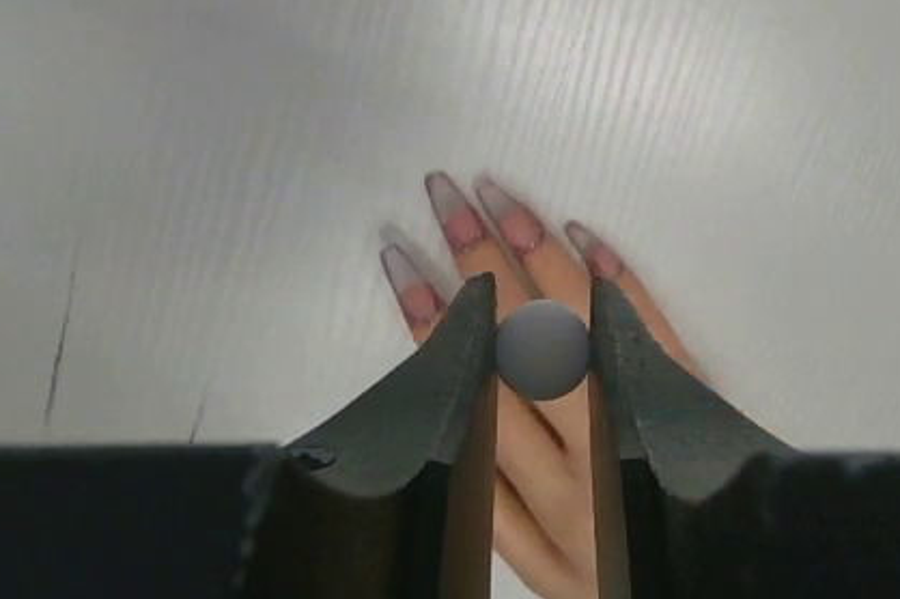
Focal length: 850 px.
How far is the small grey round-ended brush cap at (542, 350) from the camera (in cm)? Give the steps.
Real span ≈ 1.4 cm
Opposite edges: (542, 300), (542, 399)
Span in pixels = 399 - 300 = 99 px
Depth = focal length × real span / span in pixels = 850 × 1.4 / 99 = 12.0 cm
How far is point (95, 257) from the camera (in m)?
0.230
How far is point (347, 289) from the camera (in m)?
0.246
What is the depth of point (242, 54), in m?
0.221
